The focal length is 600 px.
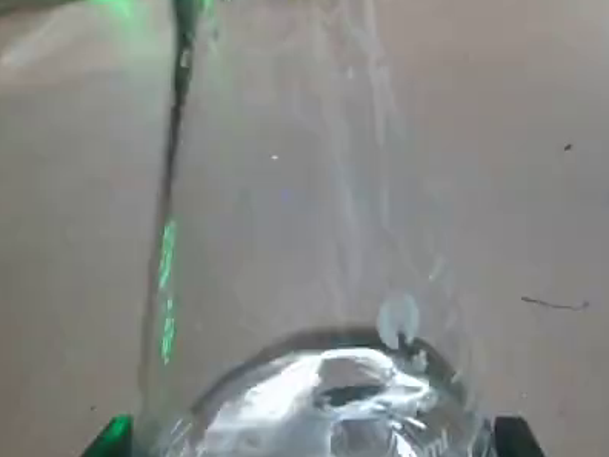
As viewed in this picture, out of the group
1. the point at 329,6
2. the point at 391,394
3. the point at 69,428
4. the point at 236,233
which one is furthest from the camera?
the point at 329,6

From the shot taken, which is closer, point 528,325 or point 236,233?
point 528,325

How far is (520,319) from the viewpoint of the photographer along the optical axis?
183 mm

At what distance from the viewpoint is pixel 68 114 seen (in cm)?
46.5

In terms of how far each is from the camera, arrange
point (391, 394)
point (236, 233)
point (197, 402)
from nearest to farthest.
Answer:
point (391, 394)
point (197, 402)
point (236, 233)

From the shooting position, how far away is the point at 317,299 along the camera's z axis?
222mm

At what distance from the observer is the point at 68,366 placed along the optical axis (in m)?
0.24

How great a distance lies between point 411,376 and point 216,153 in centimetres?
19.9

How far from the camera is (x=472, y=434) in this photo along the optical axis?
0.15m

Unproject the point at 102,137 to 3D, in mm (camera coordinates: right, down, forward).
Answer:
(-134, -61, 408)

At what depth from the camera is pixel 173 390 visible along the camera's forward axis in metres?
0.21

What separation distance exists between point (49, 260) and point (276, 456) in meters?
0.19

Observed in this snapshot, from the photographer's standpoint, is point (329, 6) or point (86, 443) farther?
point (329, 6)

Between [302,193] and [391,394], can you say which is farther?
[302,193]

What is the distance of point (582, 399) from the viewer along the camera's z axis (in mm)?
155

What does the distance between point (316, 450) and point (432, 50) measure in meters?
0.27

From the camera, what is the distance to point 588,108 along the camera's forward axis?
257 millimetres

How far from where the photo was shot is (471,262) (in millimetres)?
209

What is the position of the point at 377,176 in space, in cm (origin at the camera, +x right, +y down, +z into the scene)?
(3.4, -2.4, 27.1)

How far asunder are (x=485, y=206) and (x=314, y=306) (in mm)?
78

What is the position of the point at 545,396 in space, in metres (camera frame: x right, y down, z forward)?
(0.067, 0.046, 0.160)

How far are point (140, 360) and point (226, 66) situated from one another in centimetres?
25.8

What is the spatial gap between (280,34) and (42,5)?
58.6 cm
